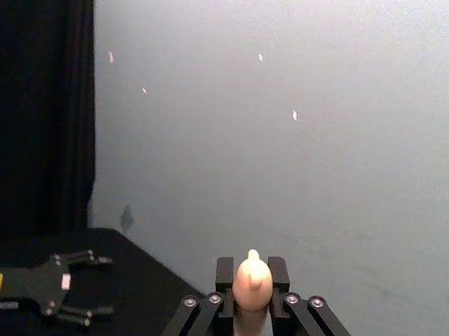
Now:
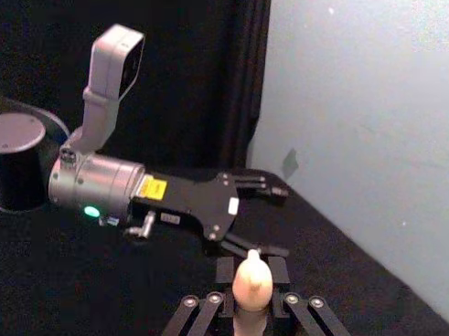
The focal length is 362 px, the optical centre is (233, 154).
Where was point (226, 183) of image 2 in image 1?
[58, 262]
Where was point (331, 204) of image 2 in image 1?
[163, 251]
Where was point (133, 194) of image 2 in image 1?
out of view
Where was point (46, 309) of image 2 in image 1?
out of view
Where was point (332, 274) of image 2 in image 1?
[164, 312]
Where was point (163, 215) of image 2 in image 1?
[1, 304]
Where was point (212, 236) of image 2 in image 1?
[49, 311]
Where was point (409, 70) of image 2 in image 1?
[201, 144]
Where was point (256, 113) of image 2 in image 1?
[91, 175]
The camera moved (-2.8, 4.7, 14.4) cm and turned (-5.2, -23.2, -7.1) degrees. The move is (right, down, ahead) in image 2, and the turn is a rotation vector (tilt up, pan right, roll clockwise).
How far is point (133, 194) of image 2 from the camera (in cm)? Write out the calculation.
In image 1: out of view, so can't triangulate
Depth by eye ≈ 33.3 cm
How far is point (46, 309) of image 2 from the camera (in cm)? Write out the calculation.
In image 1: out of view, so can't triangulate
Depth by eye ≈ 36.7 cm
